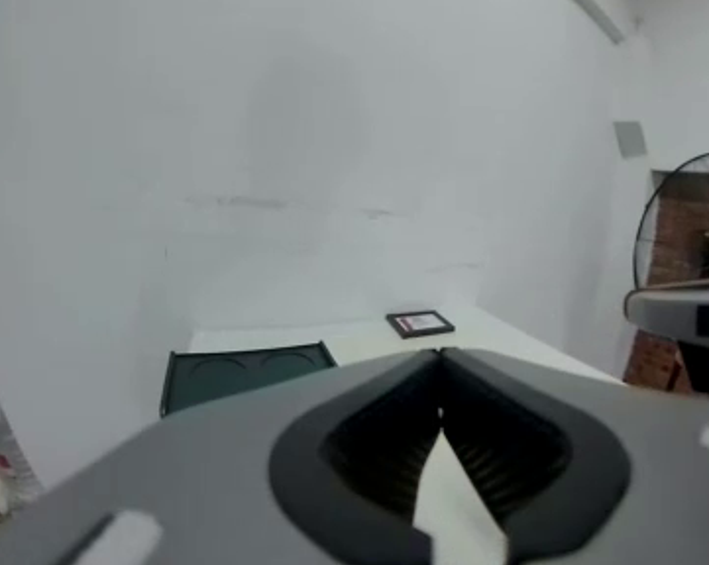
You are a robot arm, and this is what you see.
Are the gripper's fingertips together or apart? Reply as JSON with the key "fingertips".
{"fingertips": "together"}
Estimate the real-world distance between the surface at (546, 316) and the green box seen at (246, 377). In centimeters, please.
118.6 cm.
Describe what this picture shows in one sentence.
A grey and black gripper is in front of a white surface against a white wall, with a dark green tray-like object and a small dark-framed rectangular item on the surface.
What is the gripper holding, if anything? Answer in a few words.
Nothing that can be seen.
